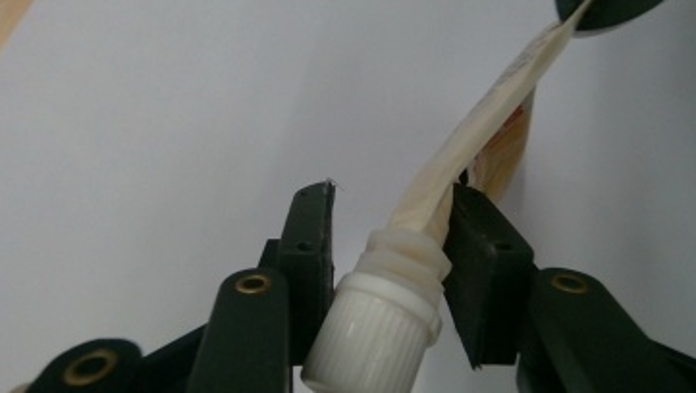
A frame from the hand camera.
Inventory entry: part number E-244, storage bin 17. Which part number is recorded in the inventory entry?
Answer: The recorded part number is E-244.
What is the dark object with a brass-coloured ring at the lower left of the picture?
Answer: Part of the gripper.
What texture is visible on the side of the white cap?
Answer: Fine lengthwise ribs.
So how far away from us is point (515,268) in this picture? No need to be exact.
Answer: Around 0.08 meters.
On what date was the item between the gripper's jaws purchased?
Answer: The photo cannot show that.
